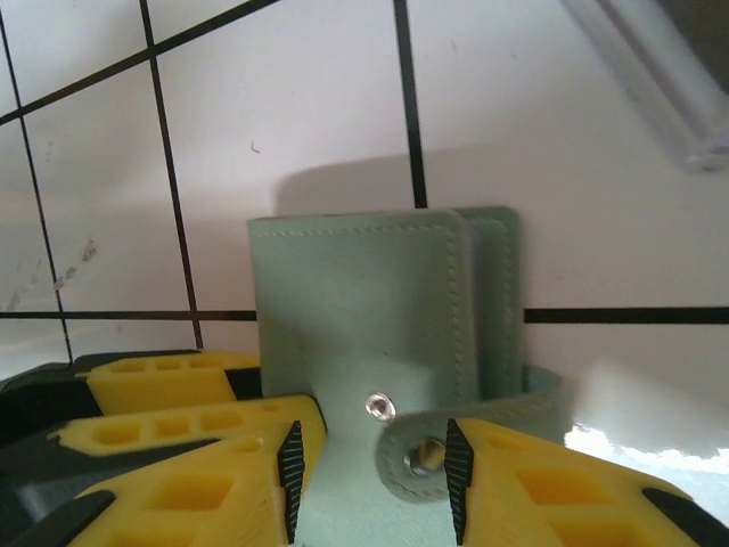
Distance of pixel (386, 202) from the lens? Reply in plain English.
Somewhere near 129 millimetres.
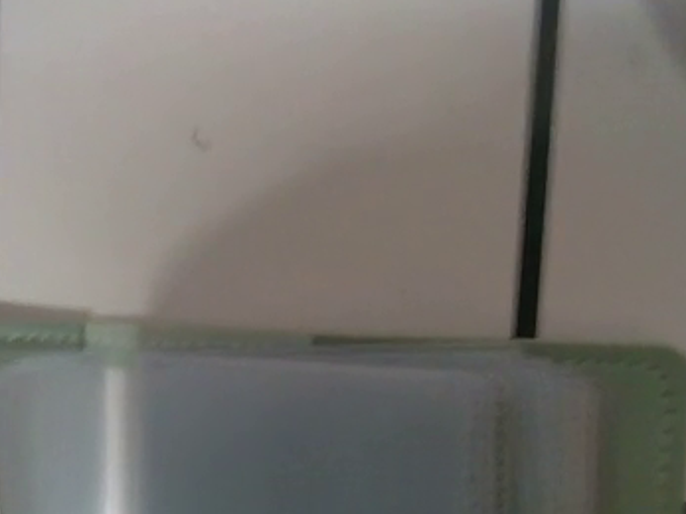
Distance of pixel (257, 335) from the lens? Reply in plain English.
Somewhere near 135 millimetres.
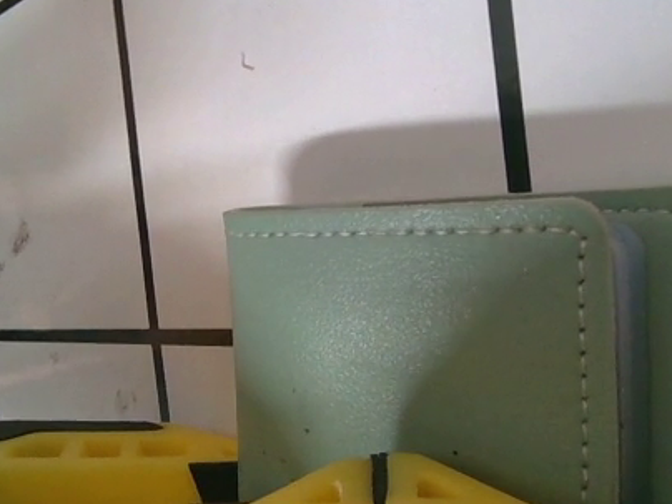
Distance of pixel (72, 306) from the lens? Reply in plain English.
Somewhere near 189 millimetres.
